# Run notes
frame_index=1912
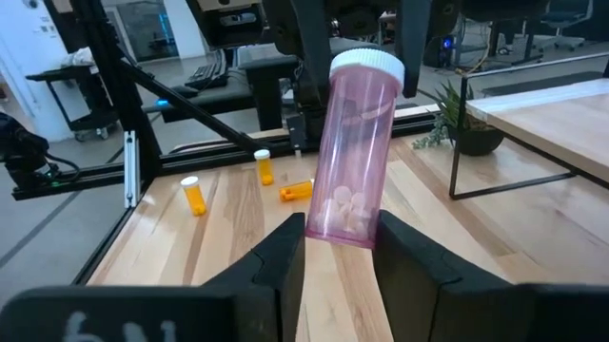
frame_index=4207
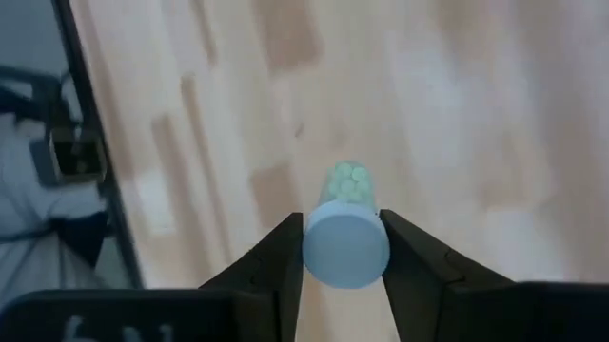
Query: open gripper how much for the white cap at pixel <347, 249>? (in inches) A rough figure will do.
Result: 1in
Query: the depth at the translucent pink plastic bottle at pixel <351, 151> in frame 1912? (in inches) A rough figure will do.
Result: 4in
